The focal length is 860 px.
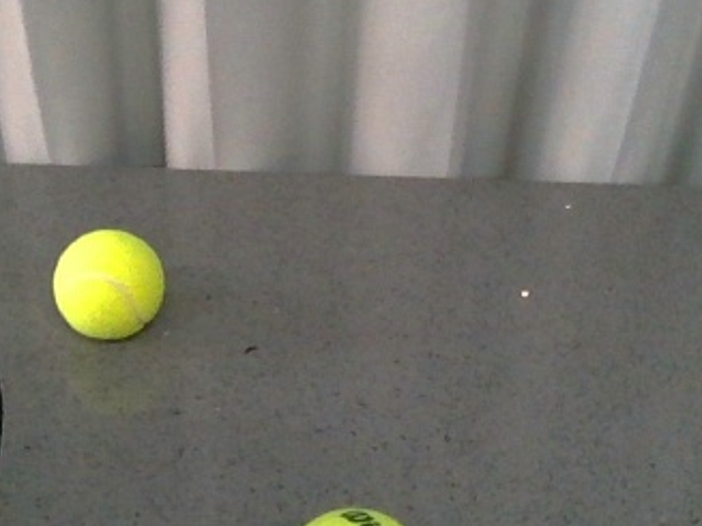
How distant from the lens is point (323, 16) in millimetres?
669

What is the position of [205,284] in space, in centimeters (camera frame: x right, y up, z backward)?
(-10.0, -1.4, -58.3)

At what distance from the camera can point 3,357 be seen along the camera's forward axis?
0.509 meters

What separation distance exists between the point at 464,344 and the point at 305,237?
0.156 meters

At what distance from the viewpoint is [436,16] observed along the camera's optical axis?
25.69 inches

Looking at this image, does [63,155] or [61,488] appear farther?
[63,155]

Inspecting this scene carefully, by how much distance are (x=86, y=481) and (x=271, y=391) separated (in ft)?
0.380

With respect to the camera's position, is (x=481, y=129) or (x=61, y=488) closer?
(x=61, y=488)

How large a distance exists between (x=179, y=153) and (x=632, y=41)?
14.83 inches

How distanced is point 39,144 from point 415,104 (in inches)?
12.54

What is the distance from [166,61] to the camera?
2.209 ft

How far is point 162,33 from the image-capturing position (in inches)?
25.96

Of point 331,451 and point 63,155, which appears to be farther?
point 63,155

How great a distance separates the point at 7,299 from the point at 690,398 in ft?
1.407

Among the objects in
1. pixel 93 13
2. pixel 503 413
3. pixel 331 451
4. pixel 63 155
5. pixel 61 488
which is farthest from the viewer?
pixel 63 155

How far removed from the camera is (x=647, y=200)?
0.720m

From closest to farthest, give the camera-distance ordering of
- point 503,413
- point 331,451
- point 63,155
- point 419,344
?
point 331,451, point 503,413, point 419,344, point 63,155

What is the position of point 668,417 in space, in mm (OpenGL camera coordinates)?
(179, -86, -509)

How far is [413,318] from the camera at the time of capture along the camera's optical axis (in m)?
0.568

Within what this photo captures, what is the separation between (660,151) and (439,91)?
0.206m

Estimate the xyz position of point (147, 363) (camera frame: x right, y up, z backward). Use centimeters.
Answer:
(-12.3, -6.0, -51.2)

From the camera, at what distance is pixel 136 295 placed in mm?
509

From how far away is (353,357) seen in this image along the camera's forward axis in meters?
0.531
